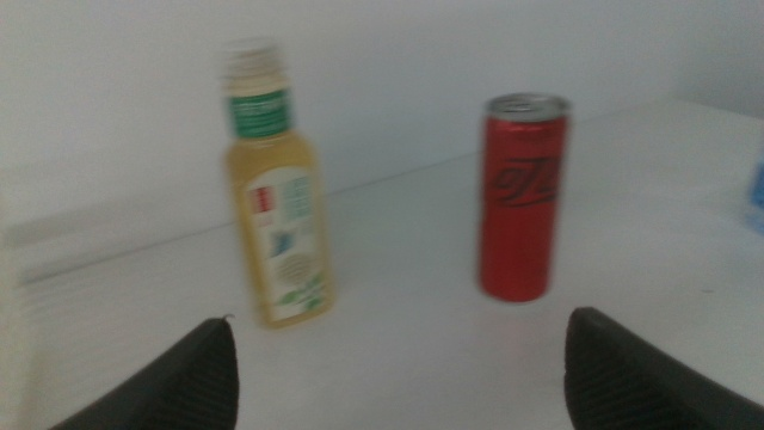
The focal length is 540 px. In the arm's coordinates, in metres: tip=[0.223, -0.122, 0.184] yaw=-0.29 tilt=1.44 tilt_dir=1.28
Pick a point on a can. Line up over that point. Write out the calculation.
Can: pixel (521, 196)
Going straight down, the gripper lands: below the picture
Error right in the picture ≈ 0.087 m
Error up in the picture ≈ 0.236 m
Picture right, in the arm's axes = (cos(yaw), sin(yaw)) = (cos(-0.29), sin(-0.29)) = (0.958, -0.286)
Picture up, in the arm's axes = (-sin(yaw), cos(yaw)) = (0.286, 0.958)
Move = error right × picture right + error up × picture up = 0.087 × (0.958, -0.286) + 0.236 × (0.286, 0.958) = (0.151, 0.201) m
Goal = tip + move = (0.223, -0.122) + (0.151, 0.201) = (0.374, 0.079) m
Length of the move = √(0.151² + 0.201²) = 0.251 m
Already lined up (within 0.02 m)? 0.251 ≥ 0.02, so no
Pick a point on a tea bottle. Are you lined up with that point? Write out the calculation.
Tea bottle: pixel (277, 204)
Going straight down, the gripper lands: below the picture
Error right in the picture ≈ -0.078 m
Error up in the picture ≈ 0.239 m
Picture right, in the arm's axes = (cos(yaw), sin(yaw)) = (cos(-0.29), sin(-0.29)) = (0.958, -0.286)
Picture up, in the arm's axes = (-sin(yaw), cos(yaw)) = (0.286, 0.958)
Move = error right × picture right + error up × picture up = -0.078 × (0.958, -0.286) + 0.239 × (0.286, 0.958) = (-0.006, 0.251) m
Goal = tip + move = (0.223, -0.122) + (-0.006, 0.251) = (0.217, 0.129) m
Length of the move = √((-0.006)² + 0.251²) = 0.251 m
Lined up (within 0.02 m)? 0.251 ≥ 0.02, so no
